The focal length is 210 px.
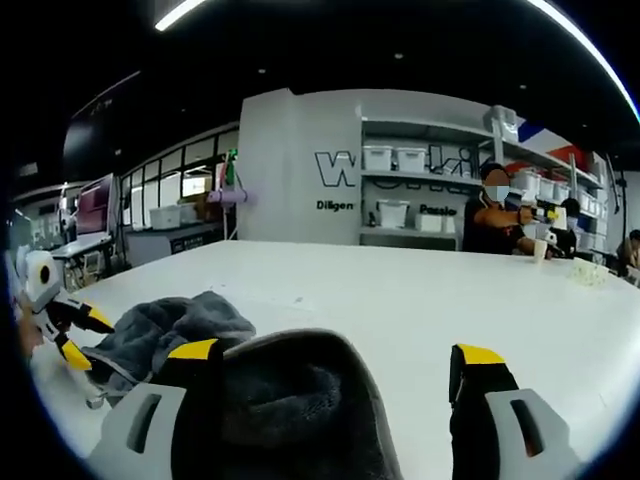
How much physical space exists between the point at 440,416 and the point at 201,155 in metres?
4.722

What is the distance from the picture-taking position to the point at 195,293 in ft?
1.340

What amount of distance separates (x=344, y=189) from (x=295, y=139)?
950 mm

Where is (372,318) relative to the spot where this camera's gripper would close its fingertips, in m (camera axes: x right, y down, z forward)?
(0.058, 0.062, 0.219)

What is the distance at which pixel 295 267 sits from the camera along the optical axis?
2.072ft

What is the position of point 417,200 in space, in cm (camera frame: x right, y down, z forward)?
(104.3, -61.2, 239.7)

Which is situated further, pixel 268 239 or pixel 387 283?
pixel 268 239

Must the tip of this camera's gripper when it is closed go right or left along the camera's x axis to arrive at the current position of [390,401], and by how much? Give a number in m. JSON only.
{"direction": "right", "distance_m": 0.049}

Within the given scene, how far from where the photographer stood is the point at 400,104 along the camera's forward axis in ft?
7.132

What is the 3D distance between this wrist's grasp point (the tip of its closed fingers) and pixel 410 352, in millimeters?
177

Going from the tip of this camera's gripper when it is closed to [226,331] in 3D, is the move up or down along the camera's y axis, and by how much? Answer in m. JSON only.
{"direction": "down", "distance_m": 0.039}

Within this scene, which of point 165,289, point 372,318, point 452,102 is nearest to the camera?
point 372,318

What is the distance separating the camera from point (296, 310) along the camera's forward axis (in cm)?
37.3

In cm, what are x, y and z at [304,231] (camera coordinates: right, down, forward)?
(-36.0, -24.7, 273.9)

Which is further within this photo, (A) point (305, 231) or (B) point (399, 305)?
(A) point (305, 231)

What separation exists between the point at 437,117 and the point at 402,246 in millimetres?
1803

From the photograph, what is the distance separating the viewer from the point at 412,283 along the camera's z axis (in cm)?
50.8

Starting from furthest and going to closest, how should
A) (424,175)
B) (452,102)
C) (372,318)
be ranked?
(452,102), (424,175), (372,318)

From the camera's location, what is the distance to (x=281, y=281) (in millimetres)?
516

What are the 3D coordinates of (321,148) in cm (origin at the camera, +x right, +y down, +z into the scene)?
(-13.7, -130.3, 248.2)

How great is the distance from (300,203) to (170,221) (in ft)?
5.377

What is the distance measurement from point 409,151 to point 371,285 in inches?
67.80

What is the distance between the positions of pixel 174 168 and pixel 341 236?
4.219 meters

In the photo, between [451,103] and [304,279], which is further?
[451,103]

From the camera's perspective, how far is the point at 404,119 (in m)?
1.700

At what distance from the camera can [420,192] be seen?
2.369m

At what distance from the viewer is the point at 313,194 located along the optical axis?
262.5 cm
